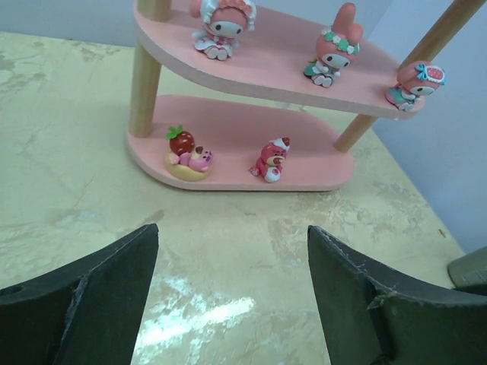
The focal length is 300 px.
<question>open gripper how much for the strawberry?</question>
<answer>1.2 in.</answer>
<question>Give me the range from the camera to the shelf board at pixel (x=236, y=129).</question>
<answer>19.1 in.</answer>
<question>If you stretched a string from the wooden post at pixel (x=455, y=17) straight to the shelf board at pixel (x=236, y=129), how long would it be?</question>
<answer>12.7 in.</answer>
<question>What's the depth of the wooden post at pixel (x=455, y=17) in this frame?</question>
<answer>14.2 in.</answer>
